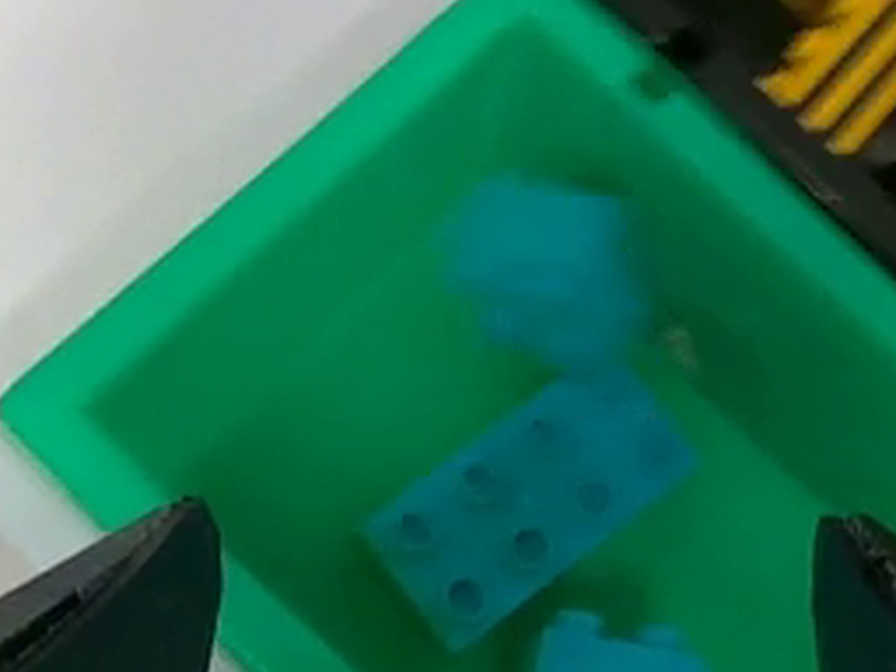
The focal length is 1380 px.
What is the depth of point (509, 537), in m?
0.268
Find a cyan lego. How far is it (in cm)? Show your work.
Position in the image: (526, 502)
Opposite edges: (407, 591), (651, 403)
Size in pixels = √((651 − 407)² + (591 − 403)²) = 308 px
Actual size ≈ 6.2 cm
Distance = focal length × actual size ÷ size in pixels = 1380 × 6.2 ÷ 308 = 27.8 cm
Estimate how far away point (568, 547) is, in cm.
27.1
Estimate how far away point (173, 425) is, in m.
0.249
